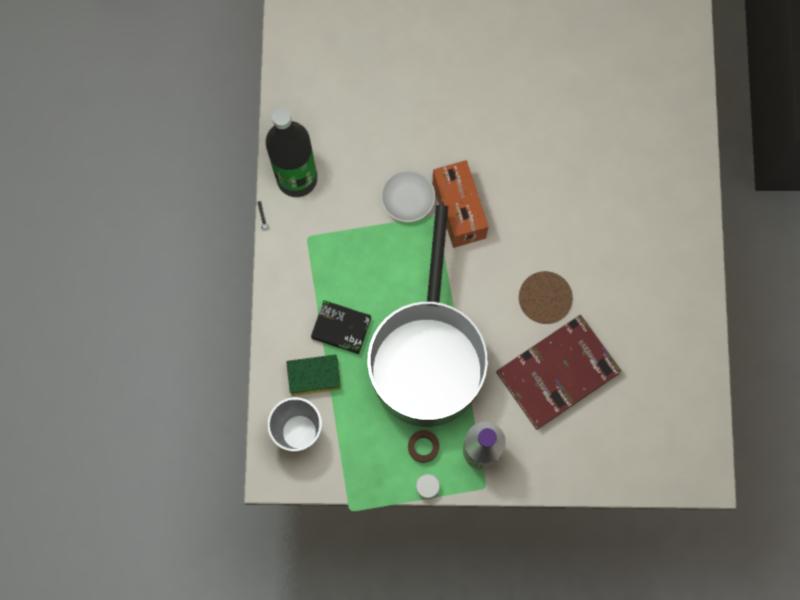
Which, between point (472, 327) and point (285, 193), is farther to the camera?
point (285, 193)

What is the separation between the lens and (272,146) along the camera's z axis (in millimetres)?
2165

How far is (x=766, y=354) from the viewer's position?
9.741 ft

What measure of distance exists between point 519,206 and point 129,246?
1091 millimetres

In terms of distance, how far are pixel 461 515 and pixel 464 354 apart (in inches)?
28.05

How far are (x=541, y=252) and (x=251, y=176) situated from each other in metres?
0.981

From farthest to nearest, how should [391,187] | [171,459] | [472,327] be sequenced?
[171,459], [391,187], [472,327]

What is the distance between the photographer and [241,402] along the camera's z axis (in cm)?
295.0

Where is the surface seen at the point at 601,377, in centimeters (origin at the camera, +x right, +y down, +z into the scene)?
(35.0, 13.5, 225.5)

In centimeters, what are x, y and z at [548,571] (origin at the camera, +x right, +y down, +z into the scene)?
(32.7, 59.8, 285.8)

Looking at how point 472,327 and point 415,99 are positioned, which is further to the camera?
point 415,99

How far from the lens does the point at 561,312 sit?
2305 mm

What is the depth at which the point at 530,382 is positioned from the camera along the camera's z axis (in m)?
2.254

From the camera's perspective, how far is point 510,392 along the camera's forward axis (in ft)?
7.463

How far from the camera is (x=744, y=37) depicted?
315.3 cm

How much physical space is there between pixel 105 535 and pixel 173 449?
0.239 meters

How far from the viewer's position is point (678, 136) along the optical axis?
7.826 ft
